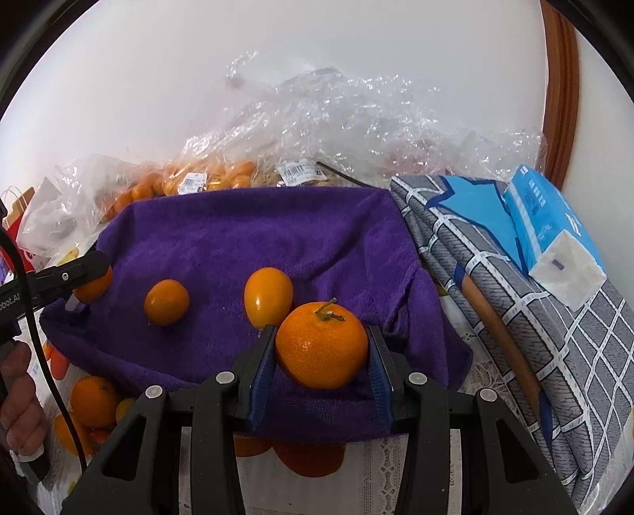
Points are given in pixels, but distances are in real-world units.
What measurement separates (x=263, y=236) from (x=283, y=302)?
0.329ft

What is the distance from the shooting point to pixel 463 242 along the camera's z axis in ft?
0.49

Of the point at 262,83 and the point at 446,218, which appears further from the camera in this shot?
the point at 262,83

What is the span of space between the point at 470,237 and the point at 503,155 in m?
0.31

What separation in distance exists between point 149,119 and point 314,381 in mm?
515

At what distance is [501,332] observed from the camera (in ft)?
0.39

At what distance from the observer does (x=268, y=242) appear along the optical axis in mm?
220

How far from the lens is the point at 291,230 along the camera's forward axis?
230 millimetres

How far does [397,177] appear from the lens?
21.8 centimetres

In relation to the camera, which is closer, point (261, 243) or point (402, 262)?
point (402, 262)

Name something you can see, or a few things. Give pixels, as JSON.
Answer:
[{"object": "black cable", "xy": [38, 344]}]

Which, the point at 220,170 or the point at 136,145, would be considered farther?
the point at 136,145

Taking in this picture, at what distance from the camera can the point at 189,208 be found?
249mm

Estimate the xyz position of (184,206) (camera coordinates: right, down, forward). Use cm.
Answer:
(-16.2, -7.5, 24.8)

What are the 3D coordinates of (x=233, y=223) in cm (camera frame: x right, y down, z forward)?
(-9.5, -5.0, 24.9)

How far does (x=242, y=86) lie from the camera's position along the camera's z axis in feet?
0.96

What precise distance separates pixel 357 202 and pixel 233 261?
12.8 centimetres

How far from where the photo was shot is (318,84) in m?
0.29
